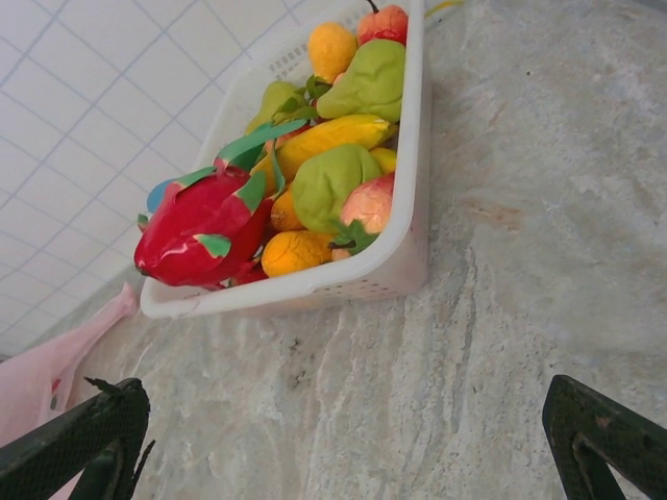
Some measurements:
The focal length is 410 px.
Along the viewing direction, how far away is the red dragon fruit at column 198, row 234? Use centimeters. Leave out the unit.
30.5
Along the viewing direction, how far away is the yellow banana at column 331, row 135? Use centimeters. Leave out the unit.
35.4
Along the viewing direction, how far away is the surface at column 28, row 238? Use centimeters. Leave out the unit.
65.9
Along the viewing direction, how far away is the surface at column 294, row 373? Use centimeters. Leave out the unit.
35.2
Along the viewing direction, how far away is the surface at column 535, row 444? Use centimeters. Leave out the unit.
22.3
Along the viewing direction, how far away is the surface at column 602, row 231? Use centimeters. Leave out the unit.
25.9
